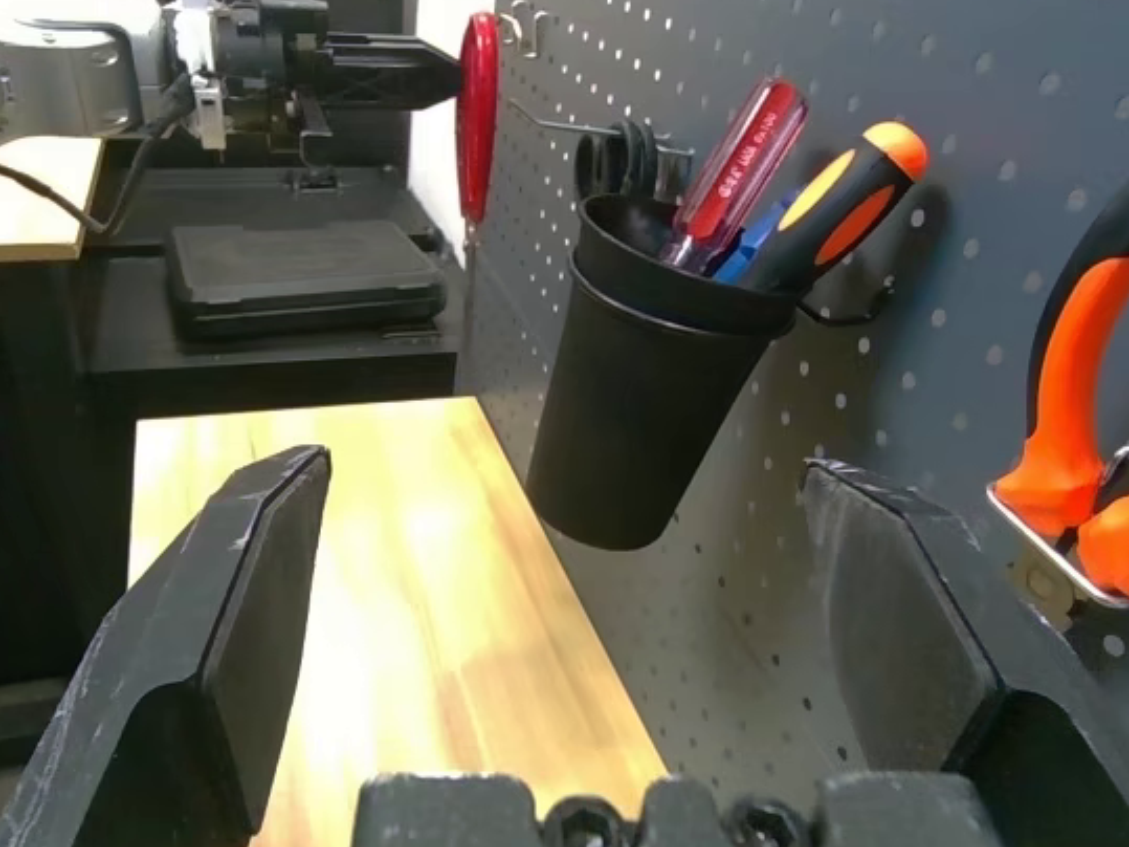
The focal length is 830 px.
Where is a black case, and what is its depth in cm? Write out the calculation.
Position in the image: (239, 279)
Edge pixels: (170, 283), (440, 274)
Span in the image = sqrt((440 - 170)^2 + (283 - 274)^2) = 270 px
Physical span: about 33.5 cm
Distance = focal length * physical span / span in the image = 830 * 33.5 / 270 = 103.0 cm
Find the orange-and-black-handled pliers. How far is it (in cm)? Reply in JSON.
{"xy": [1127, 539], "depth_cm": 19.1}
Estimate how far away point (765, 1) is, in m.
0.34
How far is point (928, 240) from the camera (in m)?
0.28
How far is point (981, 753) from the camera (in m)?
0.08
